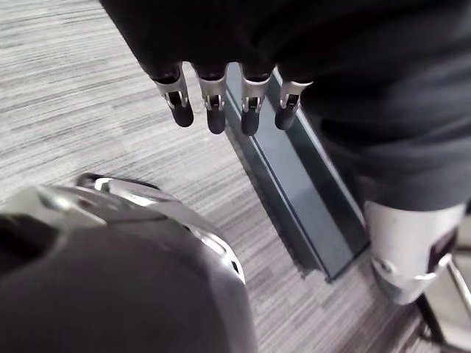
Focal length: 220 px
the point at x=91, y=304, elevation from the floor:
467 mm
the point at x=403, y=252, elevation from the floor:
540 mm
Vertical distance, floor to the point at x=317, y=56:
571 mm
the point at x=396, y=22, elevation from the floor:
587 mm
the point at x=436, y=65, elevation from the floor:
586 mm
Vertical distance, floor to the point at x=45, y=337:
476 mm
